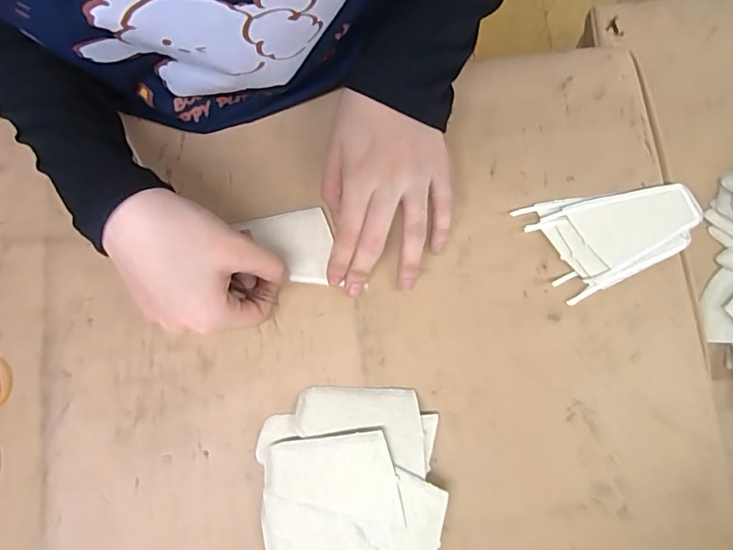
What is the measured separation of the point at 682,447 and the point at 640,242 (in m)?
0.142

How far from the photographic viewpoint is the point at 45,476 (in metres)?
0.334

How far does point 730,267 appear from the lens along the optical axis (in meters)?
0.381

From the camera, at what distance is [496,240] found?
35.8 cm

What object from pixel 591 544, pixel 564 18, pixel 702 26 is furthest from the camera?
pixel 564 18

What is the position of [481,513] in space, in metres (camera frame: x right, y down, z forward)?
(0.076, 0.158, 0.332)

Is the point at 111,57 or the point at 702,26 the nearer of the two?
the point at 111,57

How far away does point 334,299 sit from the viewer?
353 millimetres

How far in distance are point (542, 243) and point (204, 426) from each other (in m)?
0.270

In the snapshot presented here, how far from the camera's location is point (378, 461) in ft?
1.043

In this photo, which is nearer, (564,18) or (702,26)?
(702,26)

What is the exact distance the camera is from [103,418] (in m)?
0.340

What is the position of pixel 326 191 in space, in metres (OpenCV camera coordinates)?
(-0.028, -0.059, 0.343)

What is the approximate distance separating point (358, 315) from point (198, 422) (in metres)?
0.131

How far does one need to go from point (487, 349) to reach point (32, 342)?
1.035 ft

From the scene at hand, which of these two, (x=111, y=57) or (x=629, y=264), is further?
(x=629, y=264)

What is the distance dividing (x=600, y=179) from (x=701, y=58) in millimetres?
164

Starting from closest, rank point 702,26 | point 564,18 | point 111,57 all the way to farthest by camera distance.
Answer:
1. point 111,57
2. point 702,26
3. point 564,18

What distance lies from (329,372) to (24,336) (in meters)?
0.212

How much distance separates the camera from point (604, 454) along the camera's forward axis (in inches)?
13.18

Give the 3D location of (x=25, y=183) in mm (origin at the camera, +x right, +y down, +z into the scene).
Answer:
(-249, -67, 365)

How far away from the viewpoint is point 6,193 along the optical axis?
0.364 metres

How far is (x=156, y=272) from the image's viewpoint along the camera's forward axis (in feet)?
0.931
